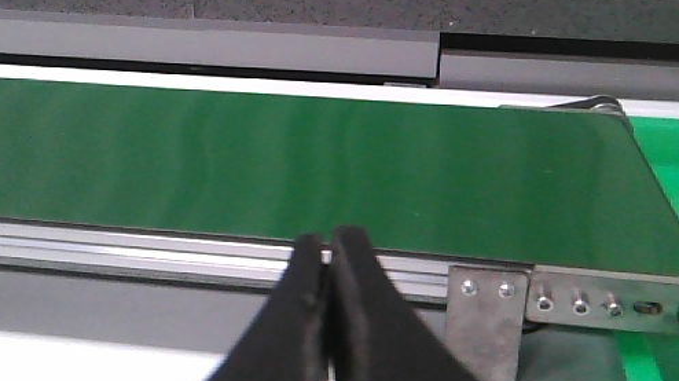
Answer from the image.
| sideways offset of the bracket near column 485, row 296 from fingertips | Right 6.7 centimetres |
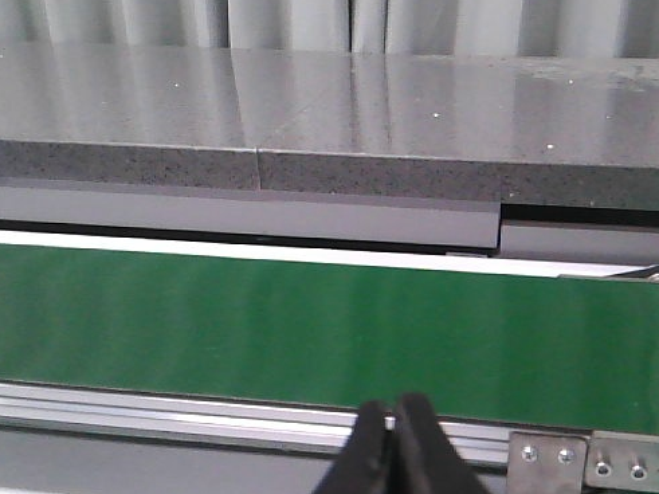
| sideways offset of the bracket near column 545, row 463 from fingertips | Right 6.7 centimetres |
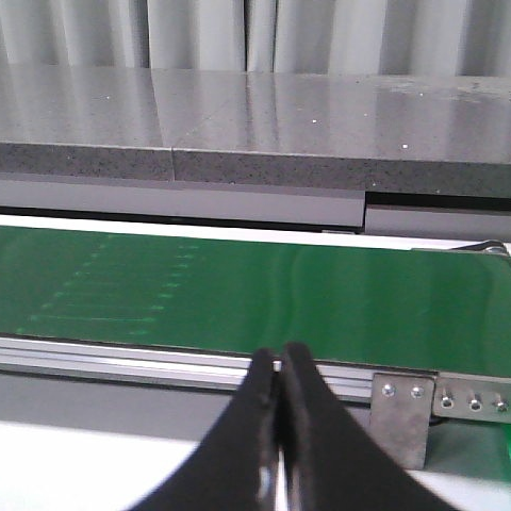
| sideways offset of the bracket near column 400, row 396 from fingertips | Right 6.7 centimetres |
